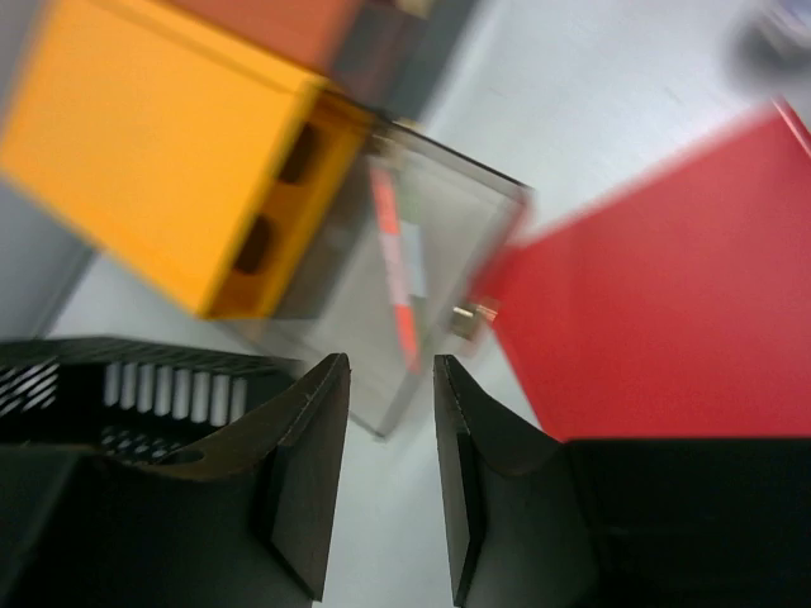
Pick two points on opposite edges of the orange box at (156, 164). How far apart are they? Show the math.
Physical size ≈ 15.0 cm
Edge pixels: (111, 251), (226, 32)
Apparent size = √((226 − 111)² + (251 − 32)²) = 247 px
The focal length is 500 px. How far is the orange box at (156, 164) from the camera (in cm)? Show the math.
Depth = focal length × physical size / apparent size = 500 × 15.0 / 247 = 30.4 cm
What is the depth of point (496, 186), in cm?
38.5
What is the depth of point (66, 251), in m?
0.553
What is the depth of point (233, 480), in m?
0.063
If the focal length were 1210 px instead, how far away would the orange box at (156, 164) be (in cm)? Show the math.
Depth = focal length × physical size / apparent size = 1210 × 15.0 / 247 = 73.5 cm
